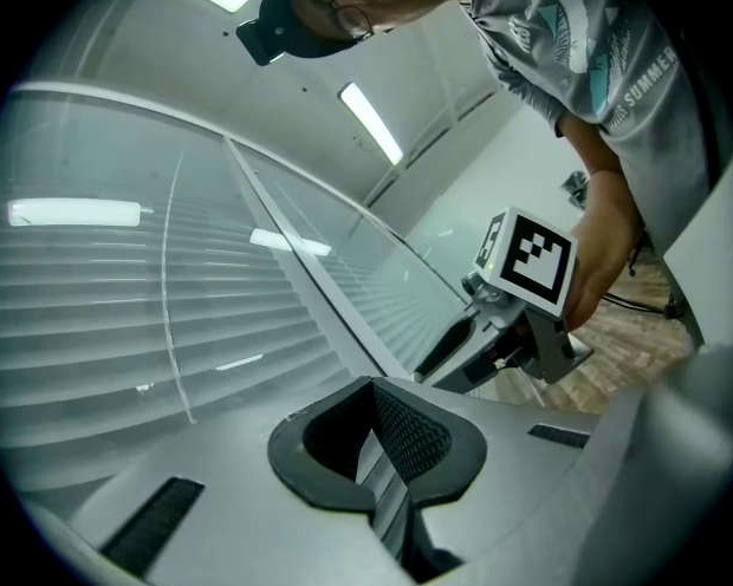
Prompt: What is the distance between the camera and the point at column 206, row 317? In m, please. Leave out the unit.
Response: 0.125

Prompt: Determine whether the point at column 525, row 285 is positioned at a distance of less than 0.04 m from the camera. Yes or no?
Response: no

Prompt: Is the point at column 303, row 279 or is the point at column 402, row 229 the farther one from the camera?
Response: point at column 402, row 229

